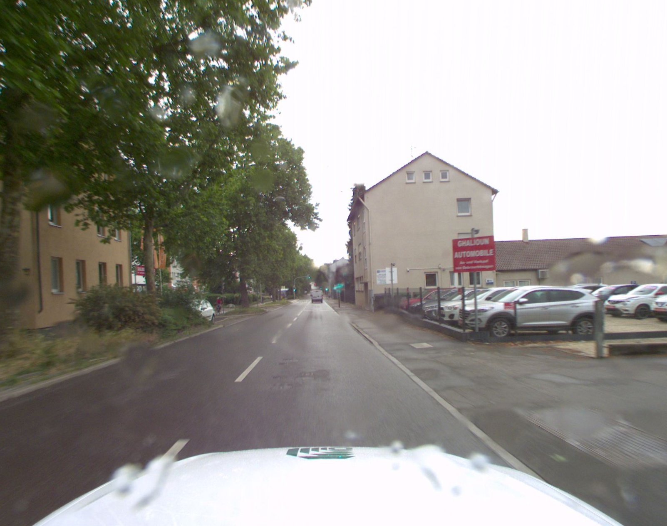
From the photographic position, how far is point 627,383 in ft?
20.3

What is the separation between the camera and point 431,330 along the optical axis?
14577 millimetres

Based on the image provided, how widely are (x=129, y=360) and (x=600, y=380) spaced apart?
32.6ft

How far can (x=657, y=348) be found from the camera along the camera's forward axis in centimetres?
920

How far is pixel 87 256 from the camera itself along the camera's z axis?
2015cm

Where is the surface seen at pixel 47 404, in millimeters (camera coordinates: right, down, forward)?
(-4276, 2079, 5672)

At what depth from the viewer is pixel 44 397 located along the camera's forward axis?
6035 millimetres

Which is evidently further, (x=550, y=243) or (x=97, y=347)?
(x=550, y=243)

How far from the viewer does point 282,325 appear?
20.9 metres

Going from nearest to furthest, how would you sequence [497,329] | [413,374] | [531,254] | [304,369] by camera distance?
[413,374], [304,369], [497,329], [531,254]

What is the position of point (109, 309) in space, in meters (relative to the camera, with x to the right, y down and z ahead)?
(-6.85, 1.40, 11.91)

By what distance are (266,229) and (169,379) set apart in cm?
3428

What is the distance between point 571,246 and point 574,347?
107 ft

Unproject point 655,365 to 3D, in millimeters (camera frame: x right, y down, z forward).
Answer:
(6046, 1929, 7795)

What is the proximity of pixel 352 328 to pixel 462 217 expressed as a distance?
19007 millimetres

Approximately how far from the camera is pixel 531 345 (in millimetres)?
11234

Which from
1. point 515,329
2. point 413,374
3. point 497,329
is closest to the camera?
point 413,374

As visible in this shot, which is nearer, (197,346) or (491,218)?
(197,346)

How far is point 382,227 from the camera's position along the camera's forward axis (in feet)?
110

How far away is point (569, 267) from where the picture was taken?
1395 inches

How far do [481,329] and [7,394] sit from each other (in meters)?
12.0

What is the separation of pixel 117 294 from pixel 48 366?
13.6 feet

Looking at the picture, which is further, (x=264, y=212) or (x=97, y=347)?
(x=264, y=212)
